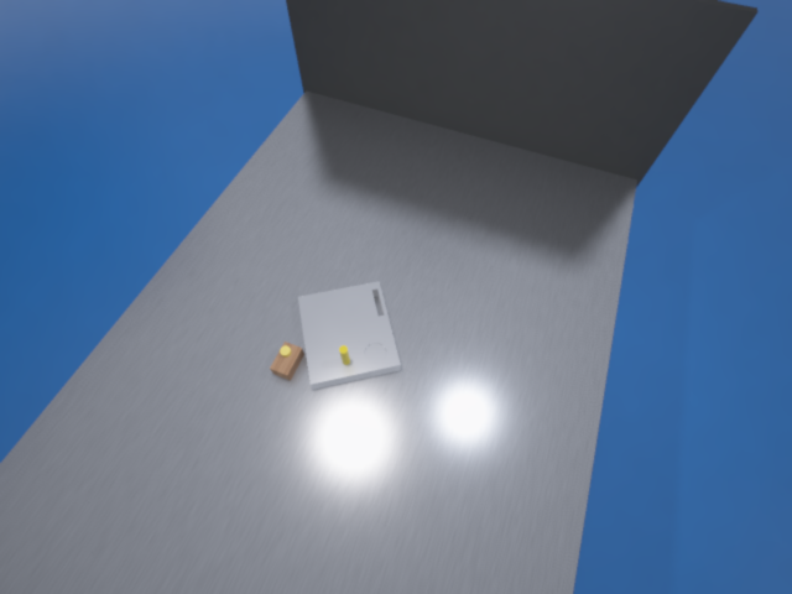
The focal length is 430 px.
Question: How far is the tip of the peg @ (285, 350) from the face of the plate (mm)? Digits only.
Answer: 12

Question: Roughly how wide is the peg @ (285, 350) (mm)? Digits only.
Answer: 21

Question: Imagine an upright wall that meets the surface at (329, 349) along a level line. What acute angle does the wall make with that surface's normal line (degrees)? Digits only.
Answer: 0

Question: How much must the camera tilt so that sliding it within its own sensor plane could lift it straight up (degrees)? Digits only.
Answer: 60

